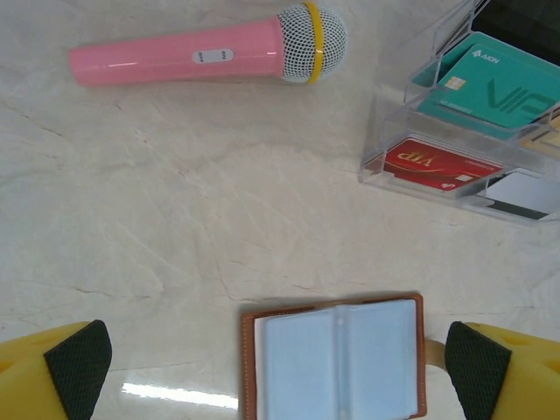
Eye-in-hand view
Question: Against the grey card near (x=524, y=192), is the holder near (x=337, y=359) positioned right or left in this shot?
Answer: Left

Question: If the pink microphone near (x=209, y=57) stays put, does the gripper need to shift left to align with it?
Answer: Yes

Question: For moving the holder near (x=337, y=359) to the pink microphone near (x=209, y=57), state the direction in the image: up or down.
Answer: Up

Question: If the camera-carrying gripper advances 5 cm, do the fingertips travel past the point even with the holder near (x=337, y=359)?
Answer: No

Question: Toward the holder near (x=337, y=359), does the grey card near (x=524, y=192) need to move up or down in the image?
Answer: Down

